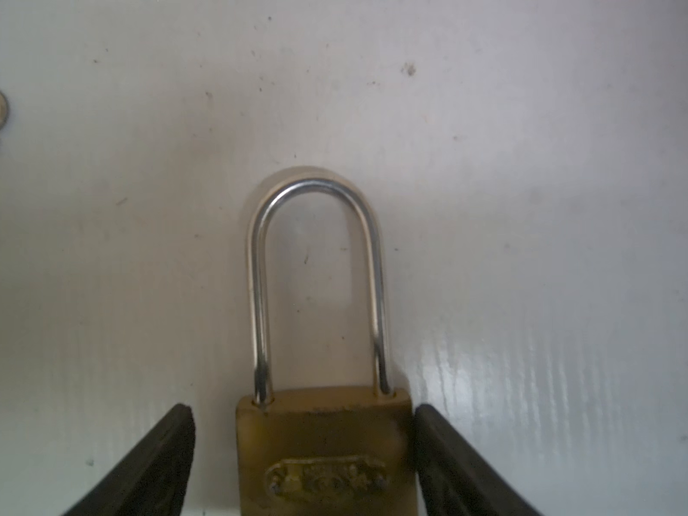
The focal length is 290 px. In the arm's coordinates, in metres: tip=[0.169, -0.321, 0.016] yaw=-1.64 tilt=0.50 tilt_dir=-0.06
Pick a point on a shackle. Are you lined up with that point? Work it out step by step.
Shackle: pixel (337, 187)
Spot straight below the gripper: (301, 424)
Error right in the image ~ 0.013 m
Error up in the image ~ 0.075 m
Image right, in the arm's axes = (cos(yaw), sin(yaw)) = (cos(-1.64), sin(-1.64)) = (-0.069, -0.998)
Image up, in the arm's axes = (-sin(yaw), cos(yaw)) = (0.998, -0.069)
Move = error right * image right + error up * image up = 0.013 * (-0.069, -0.998) + 0.075 * (0.998, -0.069) = (0.074, -0.018) m
New position = tip + move = (0.169, -0.321) + (0.074, -0.018) = (0.243, -0.339) m
Length of the move = sqrt(0.074**2 + (-0.018)**2) = 0.076 m
Lined up (within 0.02 m)? 0.076 >= 0.02, so no
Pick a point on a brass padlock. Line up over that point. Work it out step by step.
Brass padlock: pixel (325, 441)
Spot straight below the gripper: (301, 424)
Error right in the image ~ 0.007 m
Error up in the image ~ -0.003 m
Image right, in the arm's axes = (cos(yaw), sin(yaw)) = (cos(-1.64), sin(-1.64)) = (-0.069, -0.998)
Image up, in the arm's axes = (-sin(yaw), cos(yaw)) = (0.998, -0.069)
Move = error right * image right + error up * image up = 0.007 * (-0.069, -0.998) + (-0.003) * (0.998, -0.069) = (-0.003, -0.007) m
New position = tip + move = (0.169, -0.321) + (-0.003, -0.007) = (0.166, -0.328) m
Length of the move = sqrt((-0.003)**2 + (-0.007)**2) = 0.008 m
Already lined up (within 0.02 m)? 0.008 < 0.02, so yes
